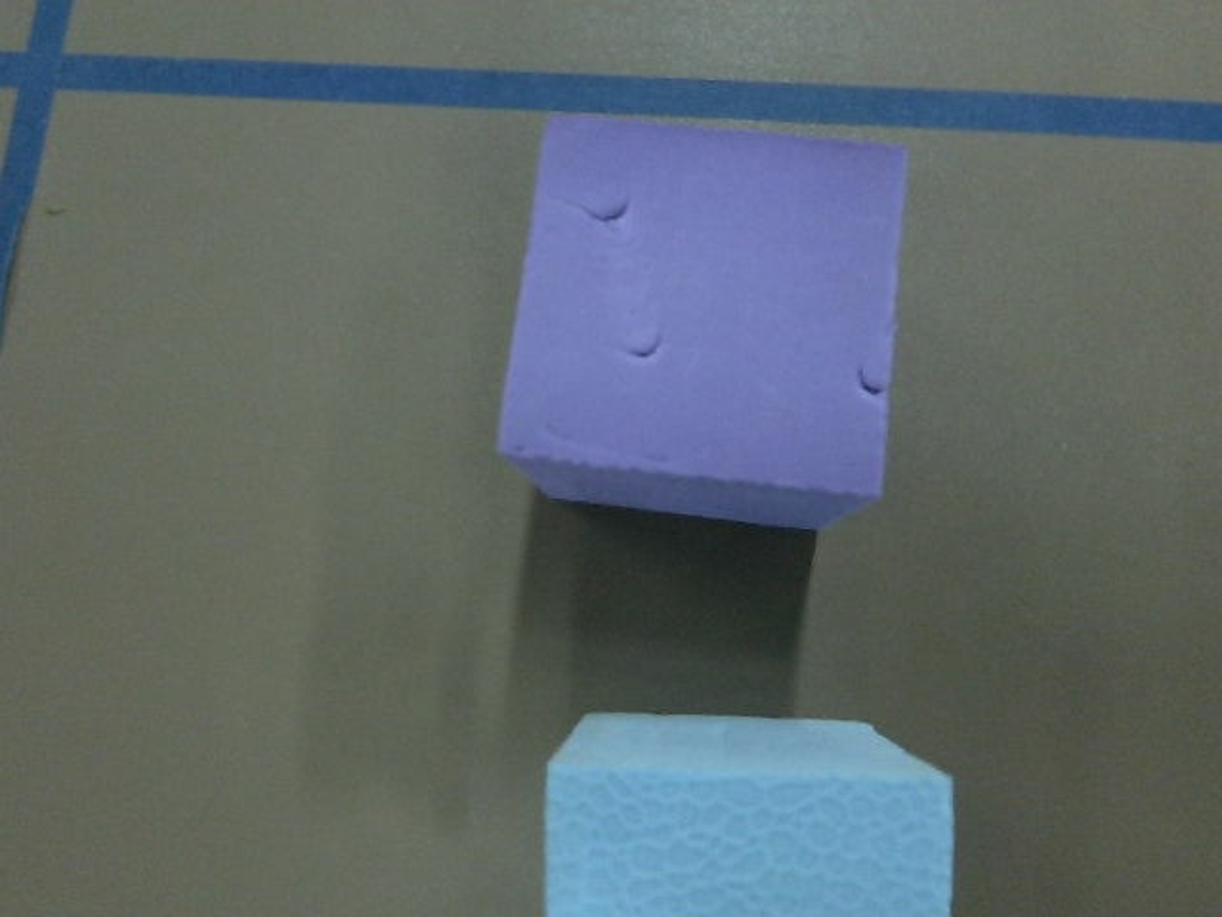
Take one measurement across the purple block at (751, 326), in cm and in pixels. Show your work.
Real span ≈ 6.0 cm
Edge pixels: (520, 302), (892, 341)
Apparent span = sqrt((892 - 520)^2 + (341 - 302)^2) = 374 px
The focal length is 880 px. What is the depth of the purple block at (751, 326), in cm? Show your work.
Depth = focal length * real span / apparent span = 880 * 6.0 / 374 = 14.1 cm
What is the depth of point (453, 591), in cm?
19.9
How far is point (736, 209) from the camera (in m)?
0.146
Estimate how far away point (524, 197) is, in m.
0.213
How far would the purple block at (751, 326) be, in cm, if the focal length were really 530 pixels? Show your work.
Depth = focal length * real span / apparent span = 530 * 6.0 / 374 = 8.5 cm
